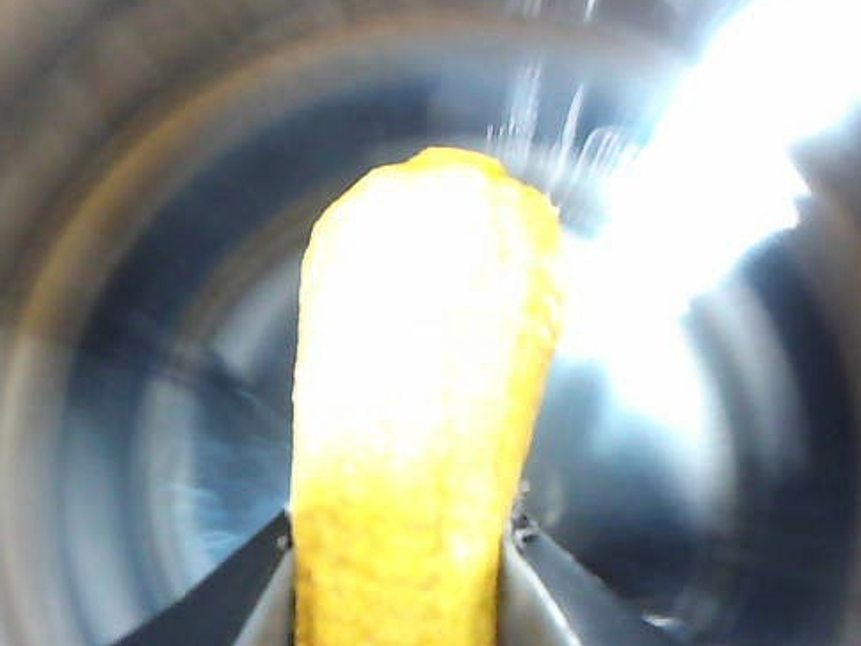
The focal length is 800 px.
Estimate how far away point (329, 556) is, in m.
0.11
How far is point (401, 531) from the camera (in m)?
0.11
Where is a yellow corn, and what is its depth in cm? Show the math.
Pixel: (411, 486)
Edge pixels: (292, 471), (516, 486)
Size in the image = sqrt((516 - 292)^2 + (486 - 471)^2) = 225 px
Physical size: about 3.2 cm
Distance = focal length * physical size / size in the image = 800 * 3.2 / 225 = 11.4 cm
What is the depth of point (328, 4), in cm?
16.6
